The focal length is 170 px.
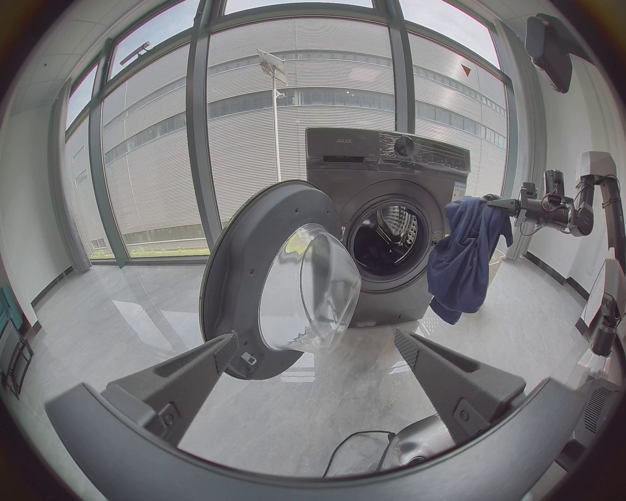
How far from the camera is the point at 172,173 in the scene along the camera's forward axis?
106.3 centimetres

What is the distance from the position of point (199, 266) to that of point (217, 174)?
829 mm

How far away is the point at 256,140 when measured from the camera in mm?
1045

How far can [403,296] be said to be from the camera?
2.250ft

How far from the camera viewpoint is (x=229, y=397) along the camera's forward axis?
1.566ft

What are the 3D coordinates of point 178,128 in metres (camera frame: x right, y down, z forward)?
(-1.012, -0.922, 0.891)

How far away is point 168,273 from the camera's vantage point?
125.6 centimetres

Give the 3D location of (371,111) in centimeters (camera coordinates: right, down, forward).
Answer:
(41.3, -97.9, 94.2)

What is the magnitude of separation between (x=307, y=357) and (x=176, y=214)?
1538 mm

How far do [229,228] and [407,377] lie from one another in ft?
2.646

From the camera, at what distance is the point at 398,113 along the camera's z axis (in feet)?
2.985

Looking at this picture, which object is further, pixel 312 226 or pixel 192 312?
pixel 192 312

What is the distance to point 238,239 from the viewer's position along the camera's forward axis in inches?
7.98

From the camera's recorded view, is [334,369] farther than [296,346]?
Yes

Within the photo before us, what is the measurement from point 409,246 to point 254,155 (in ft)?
3.786

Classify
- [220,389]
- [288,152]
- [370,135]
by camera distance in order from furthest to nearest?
[288,152]
[220,389]
[370,135]

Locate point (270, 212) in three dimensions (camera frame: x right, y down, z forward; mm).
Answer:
(-59, -53, 232)

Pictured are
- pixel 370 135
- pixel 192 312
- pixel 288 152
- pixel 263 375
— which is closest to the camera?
pixel 263 375

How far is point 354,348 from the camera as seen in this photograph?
2.253 feet

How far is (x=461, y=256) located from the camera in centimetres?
32.2

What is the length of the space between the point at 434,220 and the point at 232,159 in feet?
4.318

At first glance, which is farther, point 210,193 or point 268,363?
point 210,193

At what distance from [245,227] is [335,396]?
2.181 feet
